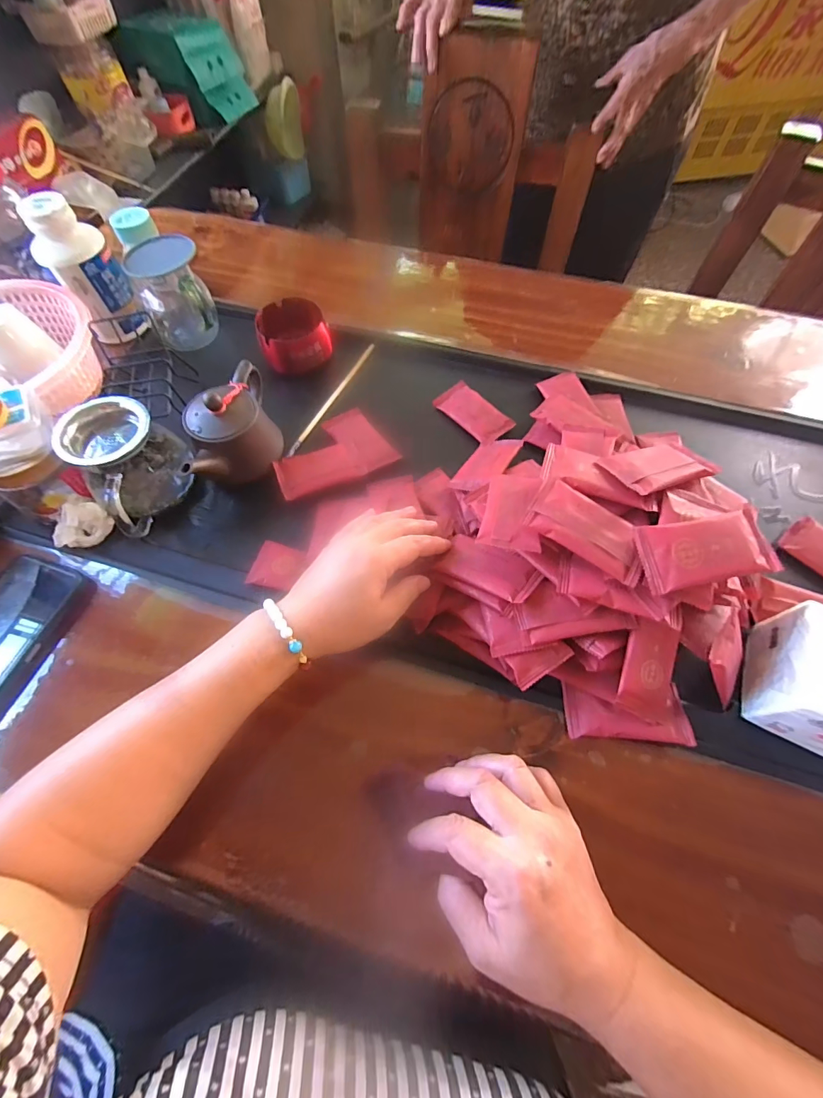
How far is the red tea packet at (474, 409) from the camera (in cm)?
49.8
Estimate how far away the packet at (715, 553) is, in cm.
30.5
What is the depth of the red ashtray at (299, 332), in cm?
52.9
